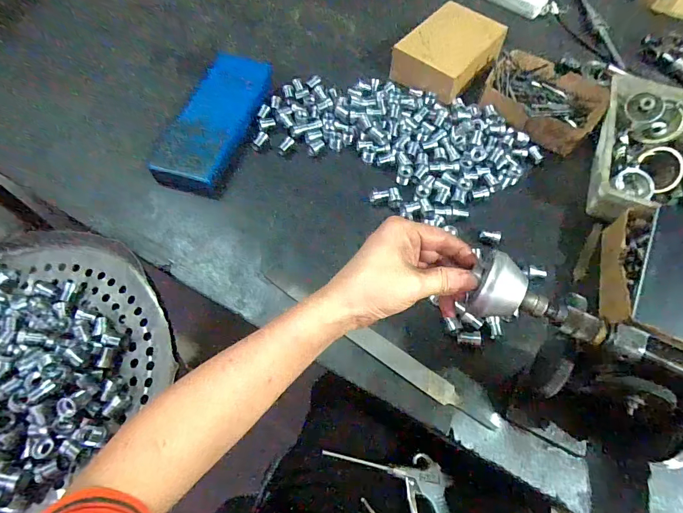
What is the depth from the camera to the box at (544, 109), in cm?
60.3
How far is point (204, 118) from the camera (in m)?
0.542
